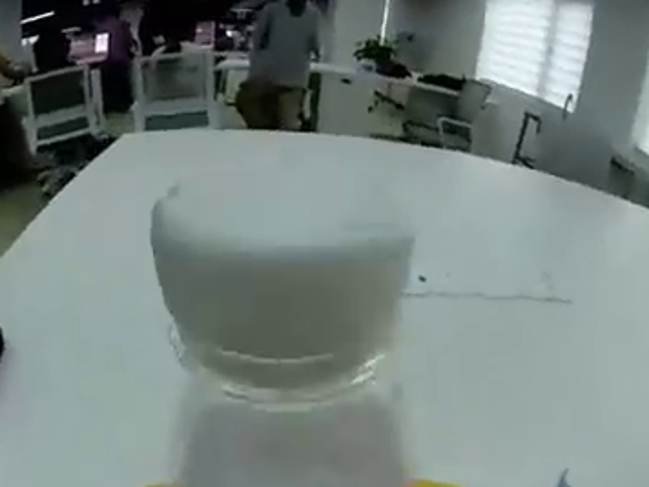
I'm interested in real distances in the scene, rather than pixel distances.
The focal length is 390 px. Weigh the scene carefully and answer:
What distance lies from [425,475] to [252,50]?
2.77m

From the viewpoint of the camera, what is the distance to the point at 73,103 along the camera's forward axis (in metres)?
2.02

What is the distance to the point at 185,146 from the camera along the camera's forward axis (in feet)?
2.40

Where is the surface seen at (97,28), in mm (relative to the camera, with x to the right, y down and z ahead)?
(-1783, -1899, 2437)

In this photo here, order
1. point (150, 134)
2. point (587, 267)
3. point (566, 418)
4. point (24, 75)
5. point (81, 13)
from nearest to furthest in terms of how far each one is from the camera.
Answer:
point (566, 418) → point (587, 267) → point (150, 134) → point (24, 75) → point (81, 13)

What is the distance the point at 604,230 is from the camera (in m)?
0.71

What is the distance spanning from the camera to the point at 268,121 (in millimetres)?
2725

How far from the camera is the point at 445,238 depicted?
51.2 cm

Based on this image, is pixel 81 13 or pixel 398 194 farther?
pixel 81 13

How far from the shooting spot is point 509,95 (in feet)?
11.41

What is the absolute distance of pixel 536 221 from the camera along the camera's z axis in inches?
25.26

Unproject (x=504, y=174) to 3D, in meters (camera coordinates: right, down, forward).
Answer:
(0.440, -0.184, 0.870)

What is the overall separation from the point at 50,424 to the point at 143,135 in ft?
2.44

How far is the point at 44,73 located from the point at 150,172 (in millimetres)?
2136

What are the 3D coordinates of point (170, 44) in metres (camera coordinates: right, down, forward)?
(-0.859, -1.215, 1.936)

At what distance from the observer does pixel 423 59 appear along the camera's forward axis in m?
5.06

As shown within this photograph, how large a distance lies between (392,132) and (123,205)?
3.06 m

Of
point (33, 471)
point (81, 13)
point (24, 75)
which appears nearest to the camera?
point (33, 471)

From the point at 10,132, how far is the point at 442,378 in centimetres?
314.1

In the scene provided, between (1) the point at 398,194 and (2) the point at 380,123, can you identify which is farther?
(2) the point at 380,123

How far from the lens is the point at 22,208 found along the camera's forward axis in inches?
77.61

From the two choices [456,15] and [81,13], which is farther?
[456,15]

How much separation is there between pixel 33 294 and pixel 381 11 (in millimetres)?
6216
